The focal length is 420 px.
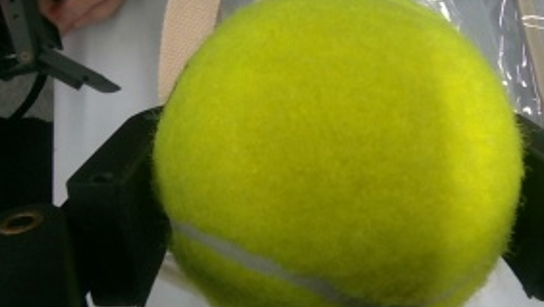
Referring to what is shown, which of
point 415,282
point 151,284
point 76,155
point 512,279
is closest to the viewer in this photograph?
point 415,282

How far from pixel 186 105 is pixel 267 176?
0.02m

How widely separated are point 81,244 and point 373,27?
6.4 cm

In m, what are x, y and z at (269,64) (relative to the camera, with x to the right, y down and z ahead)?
(0.000, -0.015, 0.070)

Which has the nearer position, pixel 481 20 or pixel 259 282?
pixel 259 282

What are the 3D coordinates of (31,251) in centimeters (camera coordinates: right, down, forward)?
(-3.7, 1.5, 6.6)

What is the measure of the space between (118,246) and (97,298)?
1.3 cm

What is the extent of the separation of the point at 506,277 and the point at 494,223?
0.28 metres

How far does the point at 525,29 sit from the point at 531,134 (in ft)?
0.92

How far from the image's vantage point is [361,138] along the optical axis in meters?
0.07

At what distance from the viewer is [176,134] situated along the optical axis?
76 mm

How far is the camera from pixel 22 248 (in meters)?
0.07

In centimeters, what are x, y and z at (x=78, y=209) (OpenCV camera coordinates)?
(-3.3, 1.0, 7.4)

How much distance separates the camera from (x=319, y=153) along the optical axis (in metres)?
0.07

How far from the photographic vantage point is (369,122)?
6.5 centimetres

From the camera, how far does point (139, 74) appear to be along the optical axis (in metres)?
0.35

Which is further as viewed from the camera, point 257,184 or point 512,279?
point 512,279

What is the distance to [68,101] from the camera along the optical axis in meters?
0.36

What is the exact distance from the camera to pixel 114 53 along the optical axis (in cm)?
35.4

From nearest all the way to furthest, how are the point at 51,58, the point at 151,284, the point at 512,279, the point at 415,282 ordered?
the point at 415,282, the point at 151,284, the point at 51,58, the point at 512,279

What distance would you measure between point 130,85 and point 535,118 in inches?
12.58

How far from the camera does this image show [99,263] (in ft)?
0.26

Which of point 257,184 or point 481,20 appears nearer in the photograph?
point 257,184
